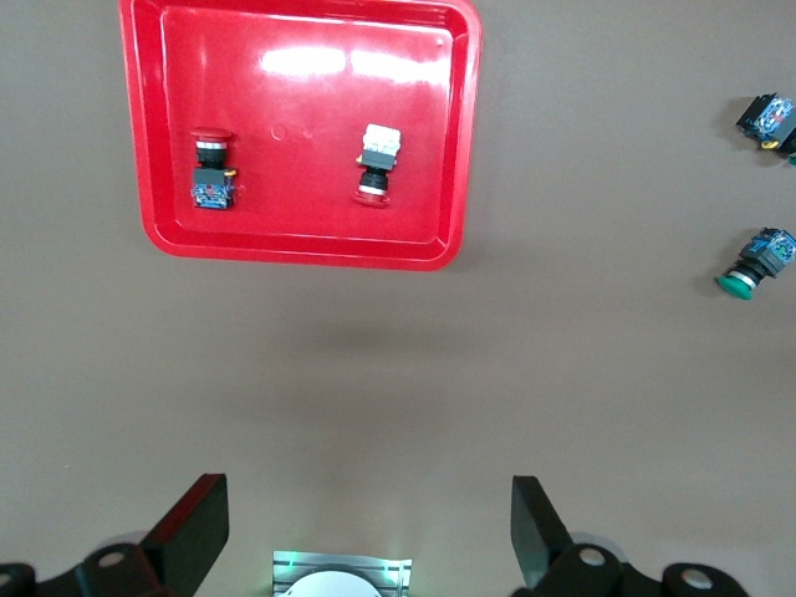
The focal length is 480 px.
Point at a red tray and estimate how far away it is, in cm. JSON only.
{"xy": [294, 75], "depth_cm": 48.0}
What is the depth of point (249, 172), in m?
0.509
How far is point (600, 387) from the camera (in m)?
0.595
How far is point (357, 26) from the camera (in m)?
0.467
